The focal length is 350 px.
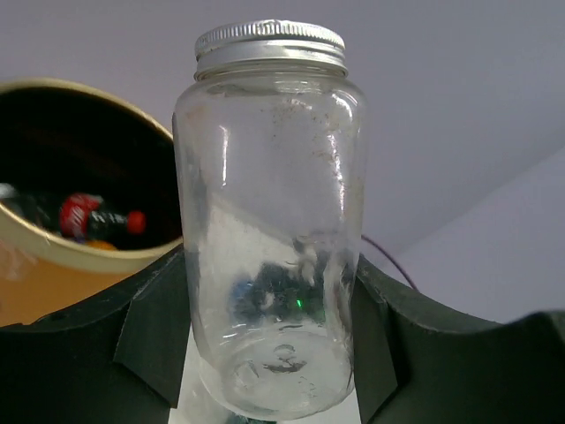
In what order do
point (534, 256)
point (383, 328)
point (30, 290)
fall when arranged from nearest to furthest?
point (383, 328), point (30, 290), point (534, 256)

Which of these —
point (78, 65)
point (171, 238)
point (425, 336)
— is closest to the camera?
point (425, 336)

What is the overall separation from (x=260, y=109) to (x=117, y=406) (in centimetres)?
8.4

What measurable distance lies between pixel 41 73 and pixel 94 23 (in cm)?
14.3

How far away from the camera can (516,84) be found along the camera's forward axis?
690 millimetres

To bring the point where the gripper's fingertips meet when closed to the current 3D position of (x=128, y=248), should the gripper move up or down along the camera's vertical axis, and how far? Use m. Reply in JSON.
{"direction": "down", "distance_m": 0.028}

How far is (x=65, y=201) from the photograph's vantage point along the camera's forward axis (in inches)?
17.73

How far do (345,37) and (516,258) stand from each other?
0.632 m

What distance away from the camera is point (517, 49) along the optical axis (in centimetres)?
64.1

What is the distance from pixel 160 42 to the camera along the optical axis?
1.887 ft

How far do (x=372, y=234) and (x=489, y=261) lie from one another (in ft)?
0.985

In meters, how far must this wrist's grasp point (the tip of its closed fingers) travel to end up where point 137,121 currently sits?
0.345

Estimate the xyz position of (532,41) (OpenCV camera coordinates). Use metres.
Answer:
(0.460, -0.325, 0.635)

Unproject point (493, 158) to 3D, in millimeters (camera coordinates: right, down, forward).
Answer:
(503, -141, 825)

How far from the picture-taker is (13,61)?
0.578m

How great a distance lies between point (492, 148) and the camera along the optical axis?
805 mm

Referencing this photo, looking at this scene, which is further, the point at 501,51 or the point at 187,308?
the point at 501,51

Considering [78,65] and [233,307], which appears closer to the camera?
[233,307]

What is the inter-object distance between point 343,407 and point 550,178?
0.704 m

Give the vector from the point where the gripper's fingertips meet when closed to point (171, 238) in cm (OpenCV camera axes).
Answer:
(-13.6, 1.1, 28.1)

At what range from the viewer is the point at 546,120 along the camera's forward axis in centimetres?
75.7

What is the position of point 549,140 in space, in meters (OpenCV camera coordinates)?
(0.618, -0.178, 0.797)

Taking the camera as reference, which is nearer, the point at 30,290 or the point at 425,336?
the point at 425,336

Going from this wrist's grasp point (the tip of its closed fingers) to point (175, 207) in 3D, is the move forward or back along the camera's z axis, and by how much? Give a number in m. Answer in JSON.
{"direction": "forward", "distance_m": 0.284}

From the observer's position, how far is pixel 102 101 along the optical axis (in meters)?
0.392

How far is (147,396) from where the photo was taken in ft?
0.304

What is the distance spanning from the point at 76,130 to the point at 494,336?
1.523 feet
